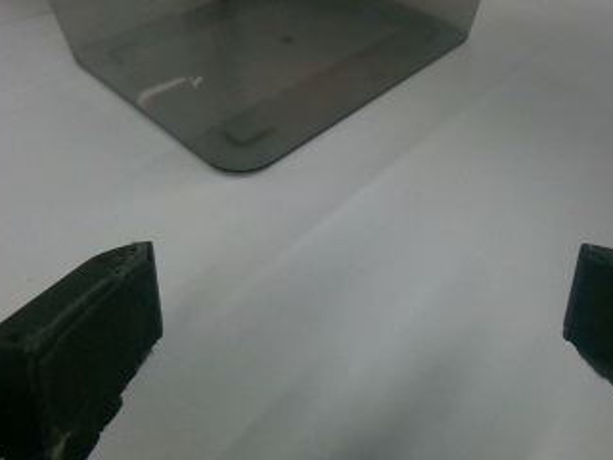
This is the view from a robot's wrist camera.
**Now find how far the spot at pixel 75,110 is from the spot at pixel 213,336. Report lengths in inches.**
I'd say 6.2 in.

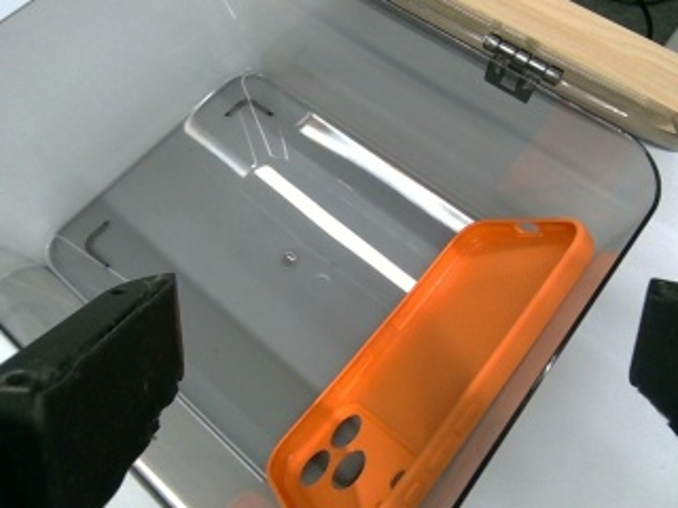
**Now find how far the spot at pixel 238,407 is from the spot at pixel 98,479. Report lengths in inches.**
I'd say 6.1 in.

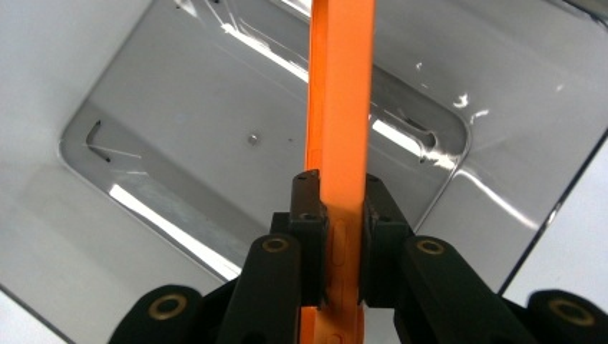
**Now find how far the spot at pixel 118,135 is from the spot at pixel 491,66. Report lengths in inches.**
I'd say 9.4 in.

